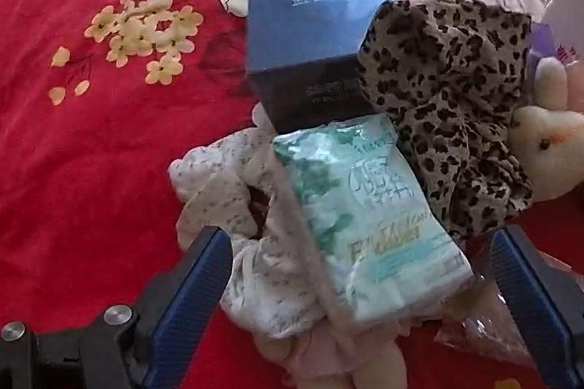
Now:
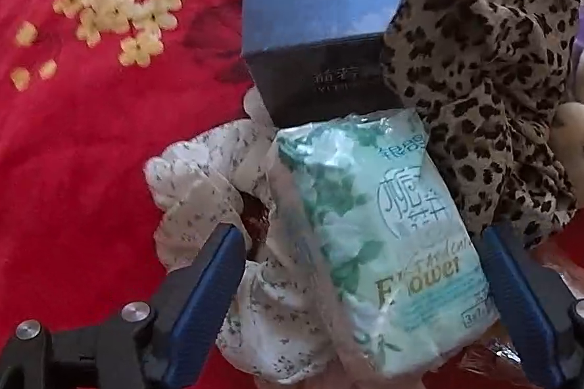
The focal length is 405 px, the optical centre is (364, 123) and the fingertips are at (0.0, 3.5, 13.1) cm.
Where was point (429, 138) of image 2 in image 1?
[398, 137]
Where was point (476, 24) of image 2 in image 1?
[430, 43]
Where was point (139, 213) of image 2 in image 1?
[162, 206]
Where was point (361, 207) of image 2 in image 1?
[336, 188]
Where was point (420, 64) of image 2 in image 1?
[388, 77]
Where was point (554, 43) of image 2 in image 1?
[506, 55]
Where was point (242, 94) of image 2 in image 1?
[250, 107]
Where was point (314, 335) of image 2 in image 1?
[303, 296]
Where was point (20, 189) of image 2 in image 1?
[56, 190]
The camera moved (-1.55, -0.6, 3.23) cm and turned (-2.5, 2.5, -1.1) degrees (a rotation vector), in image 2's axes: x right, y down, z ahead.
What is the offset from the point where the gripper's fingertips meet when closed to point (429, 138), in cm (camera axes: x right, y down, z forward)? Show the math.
Match in image 1: (398, 137)
Lens distortion: small
Corrected for the turn = (398, 137) rotated by (2.5, -2.5, 1.1) degrees = (380, 120)
Shift in x = 380 - 429 = -49 px
Pixels from centre = 380 - 364 = 16 px
Depth = (focal length * move right - pixels from centre * move ahead) / shift = (405 * (-1.55) - 16 * 3.23) / (-49) = (-627.75 - 51.68) / (-49) = -679.43 / (-49) = 13.9 cm
Right of the camera = (x - centre x) * depth / focal length = (429 - 364) * 13.9 / 405 = 2.2 cm
Down from the camera = (y - centre y) * depth / focal length = (138 - 123) * 13.9 / 405 = 0.5 cm
Offset = (right, down, depth) - fingertips = (2.2, 0.5, 13.9) - (0.0, 3.5, 13.1) = (2.2, -3.0, 0.8) cm
Would closing now pinch that exact spot? no
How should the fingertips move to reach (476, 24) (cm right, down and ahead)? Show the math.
Match in image 1: (430, 43)
Lens distortion: small
Corrected for the turn = (430, 43) rotated by (2.5, -2.5, 1.1) degrees = (414, 26)
Shift in x = 414 - 476 = -62 px
Pixels from centre = 414 - 364 = 50 px
Depth = (focal length * move right - pixels from centre * move ahead) / shift = (405 * (-1.55) - 50 * 3.23) / (-62) = (-627.75 - 161.5) / (-62) = -789.25 / (-62) = 12.7 cm
Right of the camera: about 3.7 cm
Down from the camera: about -3.3 cm
Offset = (right, down, depth) - fingertips = (3.7, -3.3, 12.7) - (0.0, 3.5, 13.1) = (3.7, -6.8, -0.4) cm
Would closing now pinch that exact spot? no
